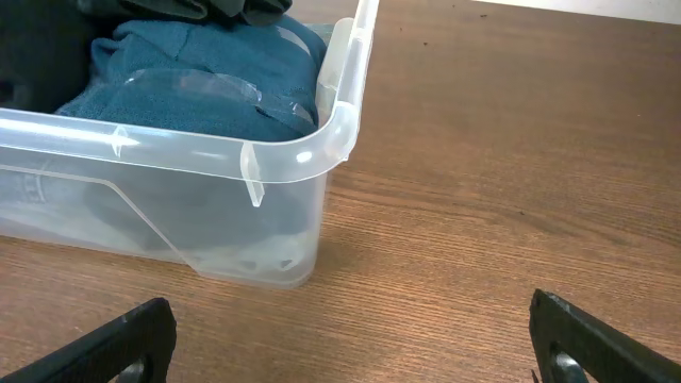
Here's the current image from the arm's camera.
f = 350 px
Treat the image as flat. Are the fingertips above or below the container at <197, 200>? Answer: Below.
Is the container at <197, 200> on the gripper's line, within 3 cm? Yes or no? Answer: No.
